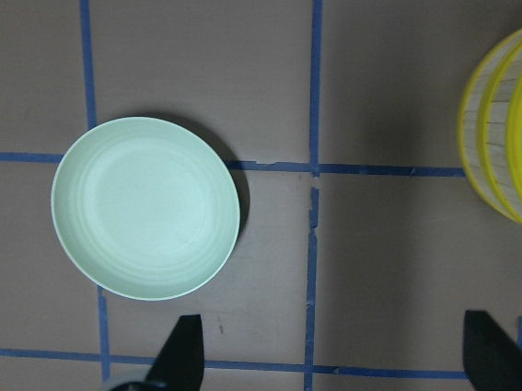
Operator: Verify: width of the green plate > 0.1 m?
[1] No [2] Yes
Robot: [2]
